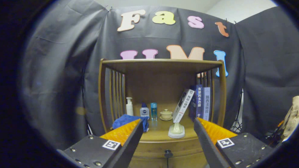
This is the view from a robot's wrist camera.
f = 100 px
| estimated depth of the small dark knob @ (168,153) (millimeters) | 319 |
| farther from lens, the surface at (125,83) or the countertop @ (158,132) | surface at (125,83) |
| depth reading for the wooden cabinet @ (162,90) (millimeters) | 698 |
| direct distance the wooden cabinet @ (162,90)–the small dark knob @ (168,153) (millimeters) | 478 |
| measured distance the white pump bottle @ (129,106) to the countertop @ (158,132) (millimeters) | 269 |
| the surface at (164,122) vs the surface at (128,151) depth delta (millimeters) | 489 |
| the surface at (194,55) camera range (millimeters) | 746 |
